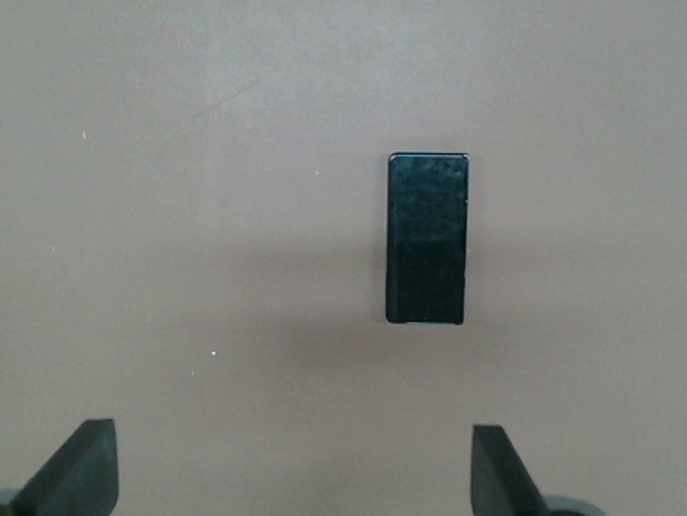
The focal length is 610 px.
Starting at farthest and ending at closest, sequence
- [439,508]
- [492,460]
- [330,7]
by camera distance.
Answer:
[439,508] → [330,7] → [492,460]

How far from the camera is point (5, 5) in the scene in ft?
1.711

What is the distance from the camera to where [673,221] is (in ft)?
1.808

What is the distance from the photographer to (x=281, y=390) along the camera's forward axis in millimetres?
588

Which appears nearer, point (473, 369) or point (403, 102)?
point (403, 102)

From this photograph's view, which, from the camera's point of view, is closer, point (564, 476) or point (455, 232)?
point (455, 232)

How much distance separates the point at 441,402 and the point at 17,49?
0.510 meters

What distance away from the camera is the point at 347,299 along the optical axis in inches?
22.46

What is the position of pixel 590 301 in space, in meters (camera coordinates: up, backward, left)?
(-0.040, -0.567, -0.231)

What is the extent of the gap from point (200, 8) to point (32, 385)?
39.3cm

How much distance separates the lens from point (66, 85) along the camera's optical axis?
0.535 m

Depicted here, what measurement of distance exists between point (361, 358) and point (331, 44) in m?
0.291

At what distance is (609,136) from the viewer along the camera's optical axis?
21.14 inches

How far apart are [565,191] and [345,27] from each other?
0.247 metres

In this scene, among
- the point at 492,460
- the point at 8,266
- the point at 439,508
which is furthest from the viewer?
the point at 439,508

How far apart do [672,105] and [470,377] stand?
308 millimetres

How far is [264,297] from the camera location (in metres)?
0.571

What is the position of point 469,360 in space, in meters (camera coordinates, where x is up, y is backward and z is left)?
(-0.096, -0.580, -0.119)

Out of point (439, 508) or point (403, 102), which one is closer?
point (403, 102)

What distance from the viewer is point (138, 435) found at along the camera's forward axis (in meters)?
0.600

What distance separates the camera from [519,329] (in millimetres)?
573

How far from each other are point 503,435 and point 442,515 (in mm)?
522

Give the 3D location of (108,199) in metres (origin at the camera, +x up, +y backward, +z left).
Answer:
(0.054, -0.554, 0.218)
